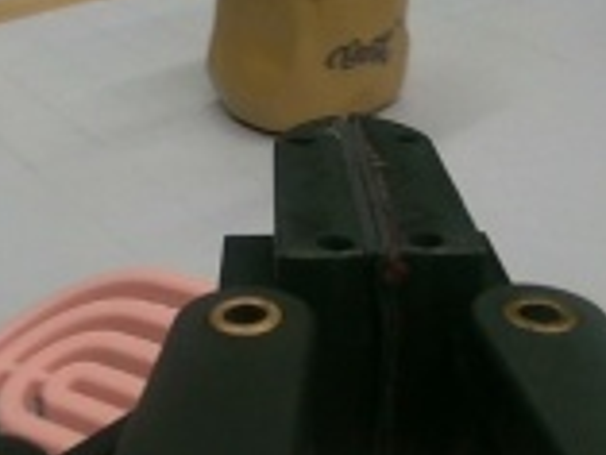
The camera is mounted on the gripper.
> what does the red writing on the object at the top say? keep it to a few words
the writing is dark, not red, and too blurry to read
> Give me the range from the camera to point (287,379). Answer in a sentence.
It's 71mm away.
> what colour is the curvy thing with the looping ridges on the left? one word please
pink
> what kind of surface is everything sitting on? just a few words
a flat, whitish tabletop
